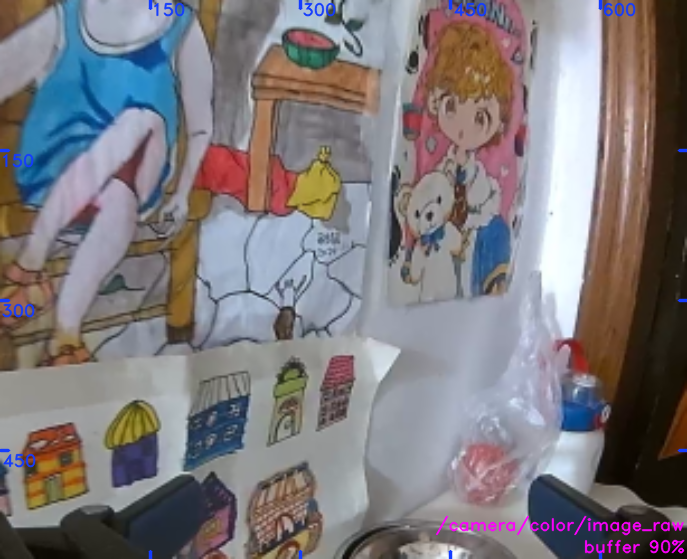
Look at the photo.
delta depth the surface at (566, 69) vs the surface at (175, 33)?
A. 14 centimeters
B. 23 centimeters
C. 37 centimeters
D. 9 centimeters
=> C
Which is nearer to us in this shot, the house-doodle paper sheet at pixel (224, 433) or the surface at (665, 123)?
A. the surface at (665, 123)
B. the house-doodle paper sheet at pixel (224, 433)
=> B
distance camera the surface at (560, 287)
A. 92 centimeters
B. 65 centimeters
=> B
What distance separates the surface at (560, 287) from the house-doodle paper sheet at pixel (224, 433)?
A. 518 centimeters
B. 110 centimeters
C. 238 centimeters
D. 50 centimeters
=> D
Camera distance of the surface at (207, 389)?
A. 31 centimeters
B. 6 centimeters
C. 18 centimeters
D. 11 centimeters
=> A
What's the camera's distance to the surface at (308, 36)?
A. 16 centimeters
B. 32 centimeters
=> B
